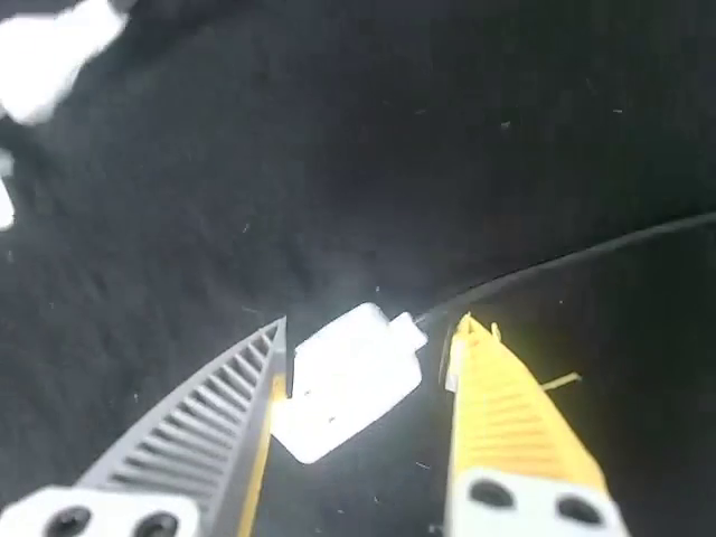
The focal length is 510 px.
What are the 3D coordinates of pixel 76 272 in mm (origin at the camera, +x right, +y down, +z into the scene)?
(-88, 4, 167)

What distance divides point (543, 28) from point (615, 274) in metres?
0.080

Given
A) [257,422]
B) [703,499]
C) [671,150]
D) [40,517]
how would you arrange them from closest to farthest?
1. [40,517]
2. [257,422]
3. [671,150]
4. [703,499]

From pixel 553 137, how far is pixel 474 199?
0.029 metres

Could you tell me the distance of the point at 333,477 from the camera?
0.188 meters

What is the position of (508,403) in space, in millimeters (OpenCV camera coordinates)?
(31, 27, 97)

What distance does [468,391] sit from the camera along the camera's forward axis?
10.2 cm

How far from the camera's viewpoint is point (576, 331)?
17.1 cm

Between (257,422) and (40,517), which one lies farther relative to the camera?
(257,422)

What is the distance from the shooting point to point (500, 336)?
0.172 m

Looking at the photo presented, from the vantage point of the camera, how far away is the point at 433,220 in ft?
0.530

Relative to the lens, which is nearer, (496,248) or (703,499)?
(496,248)

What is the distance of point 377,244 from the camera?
6.45 inches

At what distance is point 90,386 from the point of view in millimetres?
179

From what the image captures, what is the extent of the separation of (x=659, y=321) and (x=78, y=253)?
7.55 inches

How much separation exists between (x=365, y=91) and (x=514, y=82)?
44mm

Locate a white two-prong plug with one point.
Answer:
(348, 380)

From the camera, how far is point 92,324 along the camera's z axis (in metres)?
0.172
